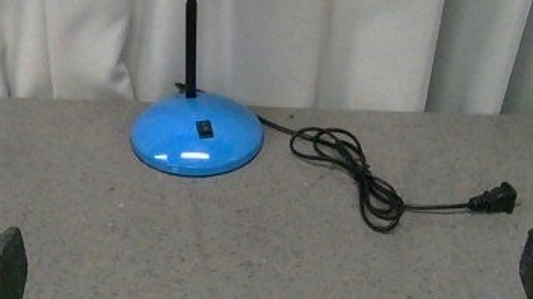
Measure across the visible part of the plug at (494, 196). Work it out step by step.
Actual span ≈ 3.4 cm
Edges: (476, 196), (515, 198)
Span in the image = √((515 - 476)² + (198 - 196)²) = 39 px
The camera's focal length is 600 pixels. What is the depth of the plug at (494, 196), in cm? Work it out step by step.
Depth = focal length × actual span / span in the image = 600 × 3.4 / 39 = 52.3 cm
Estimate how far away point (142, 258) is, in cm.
49.0
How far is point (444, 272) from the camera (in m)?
0.478
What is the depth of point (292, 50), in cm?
67.1
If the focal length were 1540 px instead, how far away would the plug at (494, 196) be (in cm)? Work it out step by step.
Depth = focal length × actual span / span in the image = 1540 × 3.4 / 39 = 134.3 cm
